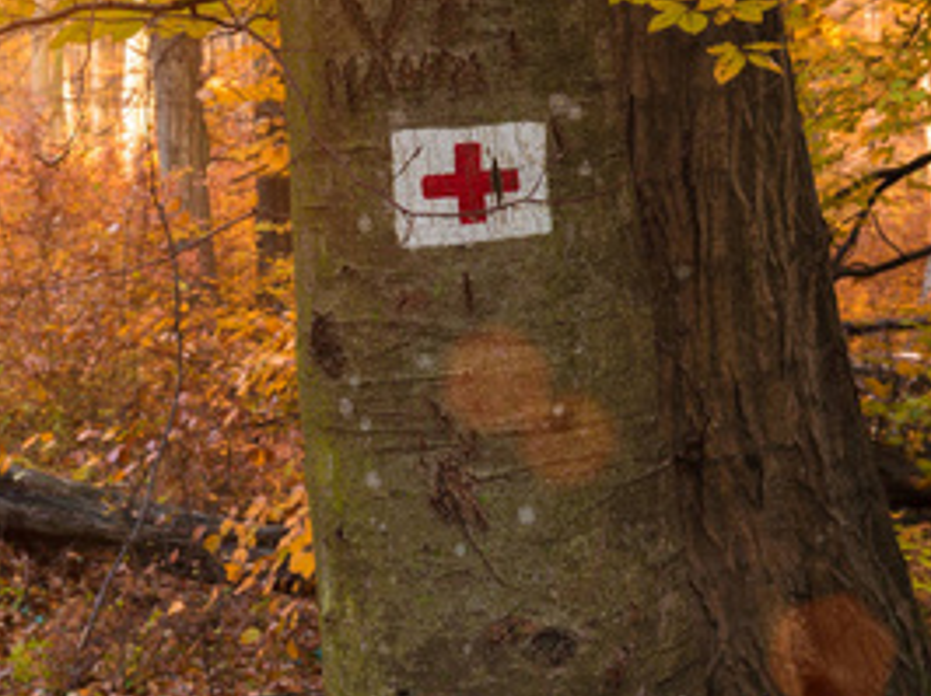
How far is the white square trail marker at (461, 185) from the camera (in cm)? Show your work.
Edge pixels: (391, 185), (548, 185)
Real size across the line of sight ≈ 21.1 cm
Size in the image = 548 − 391 = 157 px
Focal length ≈ 1150 px
Distance from the camera = focal length × real size / size in the image = 1150 × 21.1 / 157 = 154.6 cm
